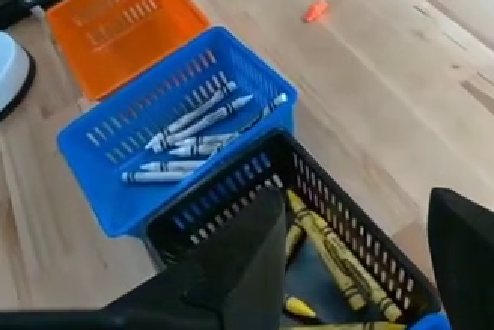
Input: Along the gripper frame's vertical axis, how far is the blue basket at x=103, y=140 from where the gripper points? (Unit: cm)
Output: down 9
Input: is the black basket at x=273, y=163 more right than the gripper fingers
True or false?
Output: False.
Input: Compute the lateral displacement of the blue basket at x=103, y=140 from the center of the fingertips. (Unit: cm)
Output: left 18
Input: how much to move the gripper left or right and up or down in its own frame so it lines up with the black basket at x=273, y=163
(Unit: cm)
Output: left 4 and down 9
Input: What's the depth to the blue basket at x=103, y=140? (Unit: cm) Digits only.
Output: 38
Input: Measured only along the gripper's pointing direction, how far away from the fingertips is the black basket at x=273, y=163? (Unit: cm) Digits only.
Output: 21
